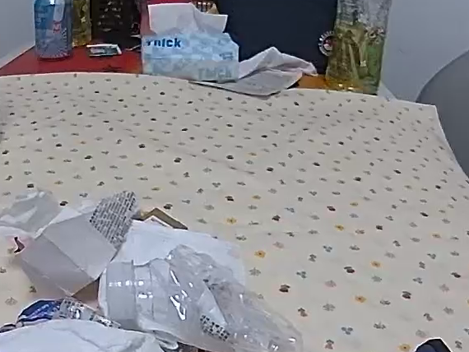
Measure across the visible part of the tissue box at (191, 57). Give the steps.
Actual span ≈ 13.7 cm
Opposite edges: (141, 57), (238, 57)
Span in pixels = 238 - 141 = 97 px
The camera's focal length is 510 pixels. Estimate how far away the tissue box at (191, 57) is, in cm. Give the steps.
Distance from the camera = focal length * actual span / span in pixels = 510 * 13.7 / 97 = 72.0 cm
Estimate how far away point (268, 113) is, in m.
0.633
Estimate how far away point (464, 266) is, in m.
0.369
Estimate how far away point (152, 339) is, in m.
0.240
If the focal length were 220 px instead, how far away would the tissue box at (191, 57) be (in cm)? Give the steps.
Distance from the camera = focal length * actual span / span in pixels = 220 * 13.7 / 97 = 31.1 cm
